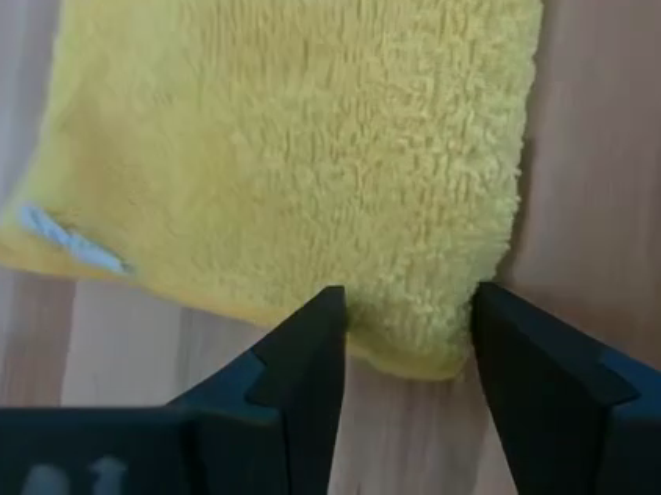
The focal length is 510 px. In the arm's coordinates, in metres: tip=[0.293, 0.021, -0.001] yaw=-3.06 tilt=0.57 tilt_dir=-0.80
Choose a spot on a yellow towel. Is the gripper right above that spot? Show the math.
Yellow towel: pixel (276, 157)
Spot straight below the gripper: (411, 305)
Error right in the picture ~ -0.033 m
Error up in the picture ~ 0.036 m
Picture right, in the arm's axes = (cos(yaw), sin(yaw)) = (cos(-3.06), sin(-3.06)) = (-0.997, -0.082)
Picture up, in the arm's axes = (-sin(yaw), cos(yaw)) = (0.082, -0.997)
Move = error right * picture right + error up * picture up = -0.033 * (-0.997, -0.082) + 0.036 * (0.082, -0.997) = (0.036, -0.033) m
New position = tip + move = (0.293, 0.021) + (0.036, -0.033) = (0.329, -0.012) m
Distance to move = sqrt(0.036**2 + (-0.033)**2) = 0.049 m
Lined up (within 0.02 m)? 0.049 >= 0.02, so no
